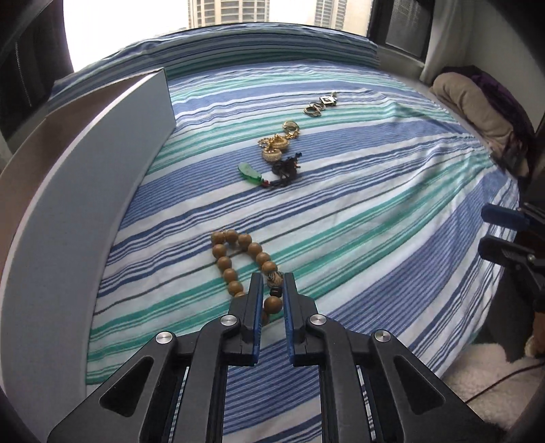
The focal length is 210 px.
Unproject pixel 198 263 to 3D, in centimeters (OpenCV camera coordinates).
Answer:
(-5.9, 3.1, 16.3)

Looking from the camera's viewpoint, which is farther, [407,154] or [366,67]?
[366,67]

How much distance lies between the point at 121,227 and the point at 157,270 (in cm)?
7.1

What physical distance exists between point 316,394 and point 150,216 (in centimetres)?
21.3

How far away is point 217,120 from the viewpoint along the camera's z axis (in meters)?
0.280

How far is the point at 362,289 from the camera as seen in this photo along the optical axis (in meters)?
0.156

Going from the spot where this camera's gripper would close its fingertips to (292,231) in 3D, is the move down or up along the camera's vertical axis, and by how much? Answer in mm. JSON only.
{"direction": "up", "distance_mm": 30}

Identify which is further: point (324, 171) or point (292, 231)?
point (324, 171)

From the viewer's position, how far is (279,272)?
0.518 feet

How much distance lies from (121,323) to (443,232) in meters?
0.348

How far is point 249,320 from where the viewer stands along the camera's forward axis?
0.079 m

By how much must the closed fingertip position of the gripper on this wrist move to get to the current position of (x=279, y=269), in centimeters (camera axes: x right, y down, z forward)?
(0.7, -0.1, 3.4)

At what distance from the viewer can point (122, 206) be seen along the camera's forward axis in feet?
0.585

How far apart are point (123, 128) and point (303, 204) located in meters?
0.200

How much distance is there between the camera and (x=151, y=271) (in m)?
0.156

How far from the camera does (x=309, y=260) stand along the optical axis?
0.557 ft

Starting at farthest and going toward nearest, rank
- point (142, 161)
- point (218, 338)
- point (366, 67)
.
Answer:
point (366, 67) → point (142, 161) → point (218, 338)

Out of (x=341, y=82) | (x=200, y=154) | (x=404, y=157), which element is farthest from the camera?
(x=341, y=82)

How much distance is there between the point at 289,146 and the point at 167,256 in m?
0.190

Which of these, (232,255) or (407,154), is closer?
(232,255)

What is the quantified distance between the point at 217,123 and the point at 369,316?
0.303 m

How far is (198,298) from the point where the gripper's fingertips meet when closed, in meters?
0.061

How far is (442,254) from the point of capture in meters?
0.176

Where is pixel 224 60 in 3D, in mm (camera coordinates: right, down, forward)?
(-131, -470, 453)

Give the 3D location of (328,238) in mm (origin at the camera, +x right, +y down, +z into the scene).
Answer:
(51, 11, 181)

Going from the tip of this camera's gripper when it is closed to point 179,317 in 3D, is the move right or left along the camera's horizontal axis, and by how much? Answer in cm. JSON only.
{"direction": "left", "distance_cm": 6.9}

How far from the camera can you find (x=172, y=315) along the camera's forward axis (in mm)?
138
